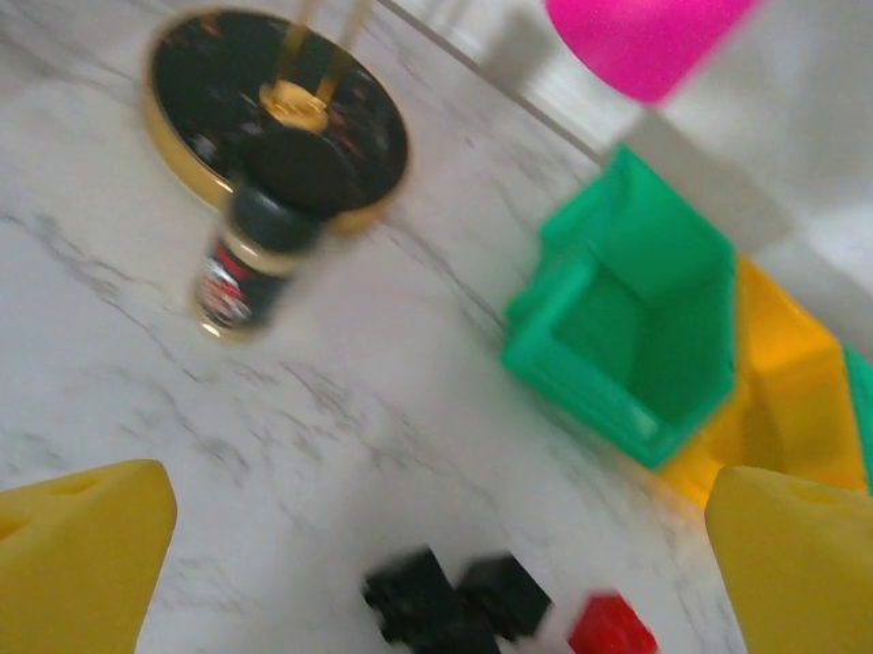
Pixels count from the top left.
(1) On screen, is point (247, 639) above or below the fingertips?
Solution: below
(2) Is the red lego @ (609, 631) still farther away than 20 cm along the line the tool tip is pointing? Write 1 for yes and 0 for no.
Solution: 0
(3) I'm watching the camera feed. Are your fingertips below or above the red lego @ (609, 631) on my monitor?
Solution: above
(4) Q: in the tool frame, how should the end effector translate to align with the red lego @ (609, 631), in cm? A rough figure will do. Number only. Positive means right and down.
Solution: (8, 19)
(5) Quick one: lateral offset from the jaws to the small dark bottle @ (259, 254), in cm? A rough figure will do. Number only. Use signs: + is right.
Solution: -7
